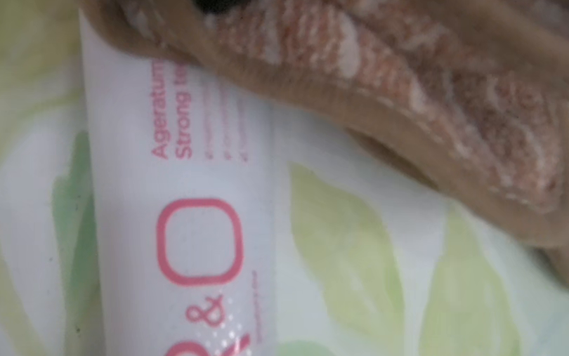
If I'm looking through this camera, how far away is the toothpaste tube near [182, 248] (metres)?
around 0.079 metres
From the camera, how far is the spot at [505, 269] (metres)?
around 0.126 metres
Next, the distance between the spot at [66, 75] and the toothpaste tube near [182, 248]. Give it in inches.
around 1.8 inches
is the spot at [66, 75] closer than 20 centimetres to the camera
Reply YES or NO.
YES
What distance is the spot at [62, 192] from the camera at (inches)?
around 3.6 inches
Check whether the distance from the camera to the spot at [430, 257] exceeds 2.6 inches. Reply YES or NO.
YES
